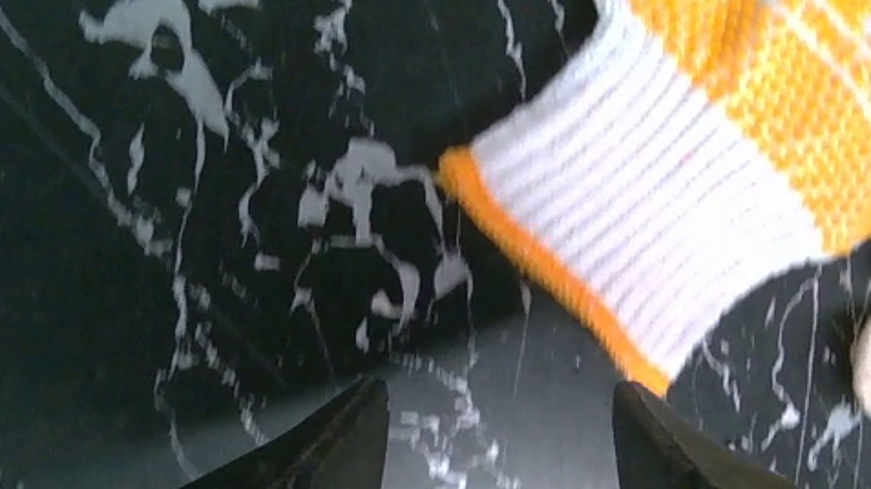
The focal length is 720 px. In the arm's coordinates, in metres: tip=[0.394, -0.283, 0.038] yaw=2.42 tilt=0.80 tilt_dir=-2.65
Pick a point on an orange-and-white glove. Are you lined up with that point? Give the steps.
Orange-and-white glove: pixel (822, 35)
Where the gripper would land if it went straight down: (467, 371)
Offset right in the picture ≈ 0.084 m
Offset up in the picture ≈ 0.080 m
Picture right, in the arm's axes = (cos(yaw), sin(yaw)) = (cos(2.42), sin(2.42)) = (-0.751, 0.661)
Picture up, in the arm's axes = (-sin(yaw), cos(yaw)) = (-0.661, -0.751)
Move = offset right · picture right + offset up · picture up = 0.084 · (-0.751, 0.661) + 0.080 · (-0.661, -0.751) = (-0.116, -0.005) m
Goal = tip + move = (0.394, -0.283) + (-0.116, -0.005) = (0.278, -0.288) m
Distance to move = √((-0.116)² + (-0.005)²) = 0.116 m
Lined up (within 0.02 m)? 0.116 ≥ 0.02, so no
